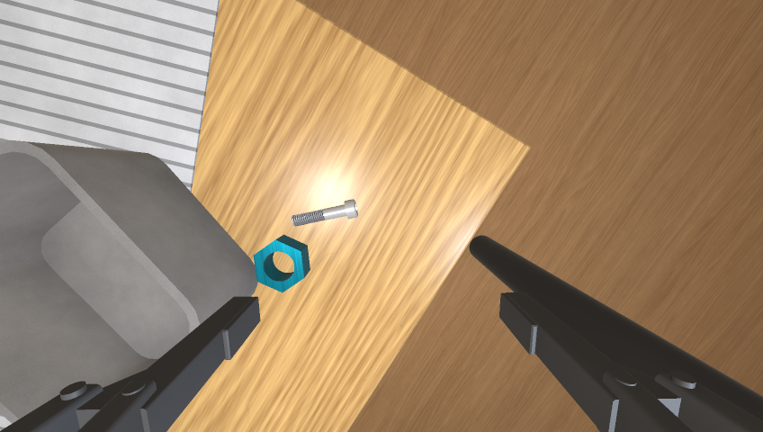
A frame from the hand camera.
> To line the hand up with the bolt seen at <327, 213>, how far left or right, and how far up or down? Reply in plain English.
Move 4.2 cm to the left and 2.6 cm up.
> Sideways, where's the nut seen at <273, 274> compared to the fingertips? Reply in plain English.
Approximately 8.9 cm to the left.
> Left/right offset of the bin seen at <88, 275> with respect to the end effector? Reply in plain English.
Roughly 25.1 cm to the left.
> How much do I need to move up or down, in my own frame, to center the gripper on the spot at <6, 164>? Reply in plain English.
Moving 6.5 cm up aligns it.
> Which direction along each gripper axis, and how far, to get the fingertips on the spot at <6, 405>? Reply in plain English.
Travel 23.2 cm to the left, 8.3 cm down and 3.5 cm forward.
